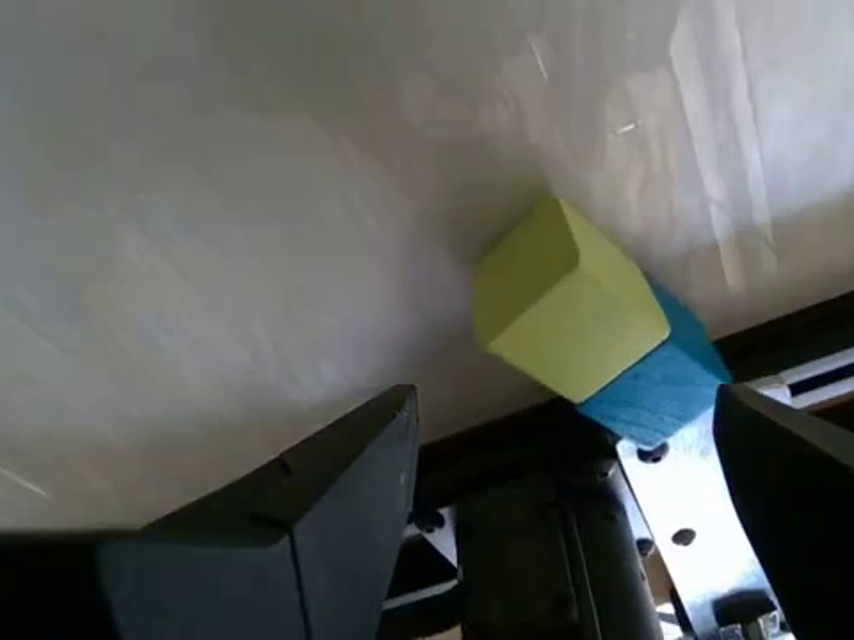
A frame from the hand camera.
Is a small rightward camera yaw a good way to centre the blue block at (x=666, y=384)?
Yes.

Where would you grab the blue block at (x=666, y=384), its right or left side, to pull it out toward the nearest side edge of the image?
Right.

